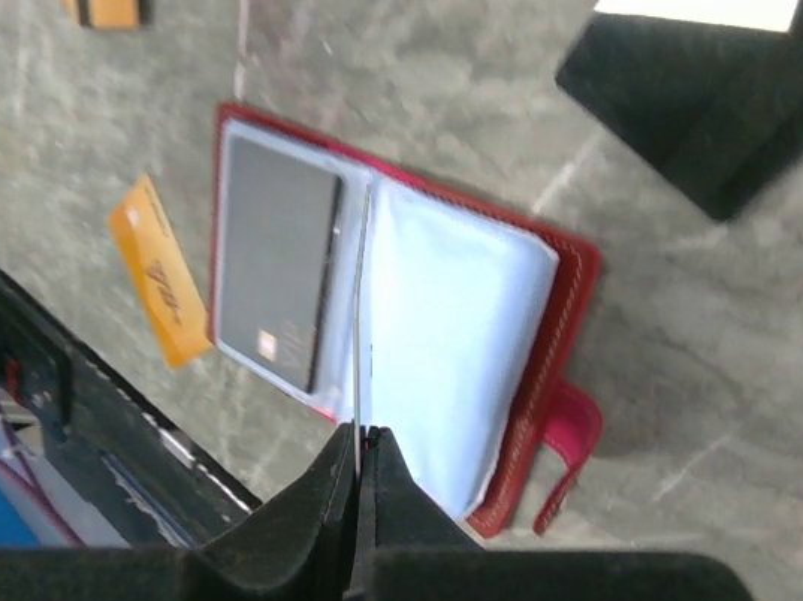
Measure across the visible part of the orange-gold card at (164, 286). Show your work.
Actual span ~ 8.4 cm
Opposite edges: (127, 196), (194, 356)
Apparent span = sqrt((194 - 127)**2 + (356 - 196)**2) = 173 px
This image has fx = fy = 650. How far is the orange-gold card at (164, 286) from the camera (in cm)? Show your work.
Depth = focal length * actual span / apparent span = 650 * 8.4 / 173 = 31.6 cm
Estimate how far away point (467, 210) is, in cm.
18.5
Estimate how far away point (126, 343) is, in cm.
36.2
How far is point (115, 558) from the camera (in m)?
0.033
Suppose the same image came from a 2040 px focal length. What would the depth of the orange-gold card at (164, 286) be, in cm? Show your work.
Depth = focal length * actual span / apparent span = 2040 * 8.4 / 173 = 99.1 cm
